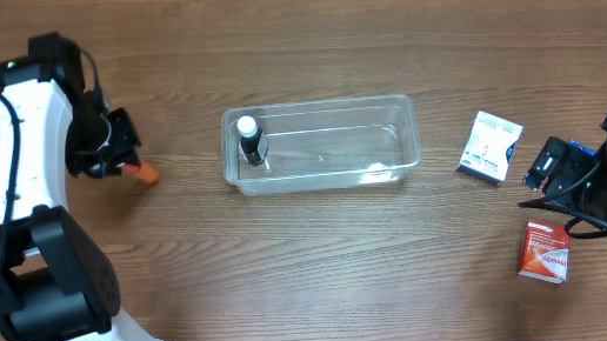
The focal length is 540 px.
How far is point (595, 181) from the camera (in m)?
0.58
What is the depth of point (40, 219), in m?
0.44
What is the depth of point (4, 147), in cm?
50.3
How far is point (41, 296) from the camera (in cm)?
46.6
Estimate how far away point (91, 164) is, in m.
0.73
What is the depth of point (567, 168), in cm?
62.3
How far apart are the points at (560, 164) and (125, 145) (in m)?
0.56
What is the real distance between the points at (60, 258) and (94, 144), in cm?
28.2
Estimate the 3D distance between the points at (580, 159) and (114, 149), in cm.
59.2
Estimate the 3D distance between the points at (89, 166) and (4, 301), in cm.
30.2
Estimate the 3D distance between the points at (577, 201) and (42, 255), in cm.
54.4
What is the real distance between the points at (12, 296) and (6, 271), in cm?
4.7
